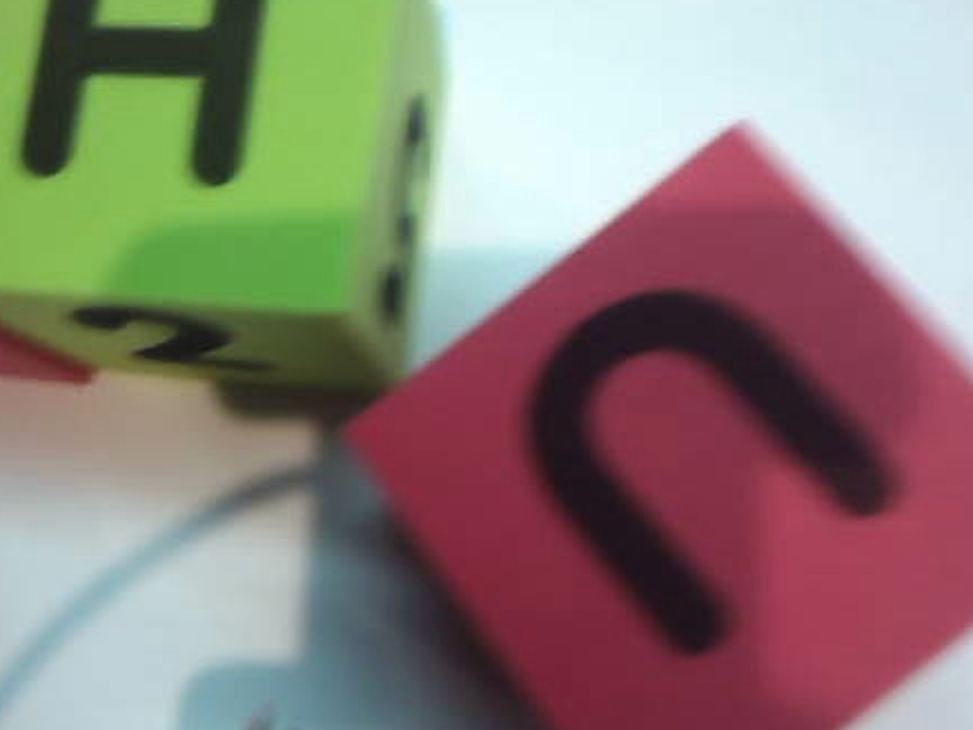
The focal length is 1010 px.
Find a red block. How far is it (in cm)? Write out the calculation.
Pixel: (718, 495)
Endpoints: (549, 272), (879, 696)
Apparent size = √((879 − 549)² + (696 − 272)²) = 537 px
True size ≈ 4.8 cm
Depth = focal length × true size ÷ apparent size = 1010 × 4.8 ÷ 537 = 9.0 cm
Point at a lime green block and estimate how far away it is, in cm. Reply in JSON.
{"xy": [183, 183], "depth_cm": 10.6}
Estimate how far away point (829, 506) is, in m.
0.09
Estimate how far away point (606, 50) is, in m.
0.15
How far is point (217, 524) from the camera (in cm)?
15.0
